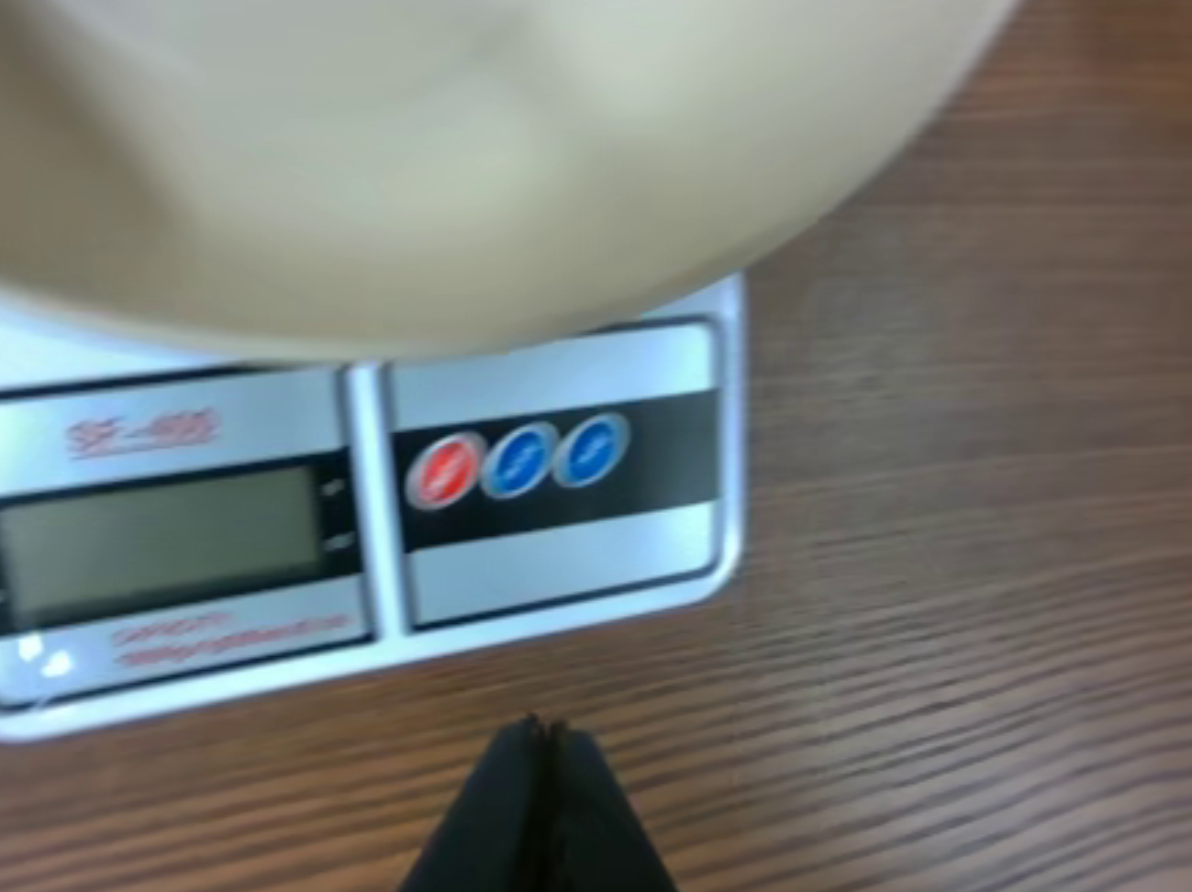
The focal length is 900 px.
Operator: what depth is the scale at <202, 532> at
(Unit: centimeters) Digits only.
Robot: 15.5
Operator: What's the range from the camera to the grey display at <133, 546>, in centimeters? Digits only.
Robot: 15.2
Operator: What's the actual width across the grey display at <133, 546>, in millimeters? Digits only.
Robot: 19
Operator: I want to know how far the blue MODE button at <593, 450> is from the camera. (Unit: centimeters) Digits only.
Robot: 17.4
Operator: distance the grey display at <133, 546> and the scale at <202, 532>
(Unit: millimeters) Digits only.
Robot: 11
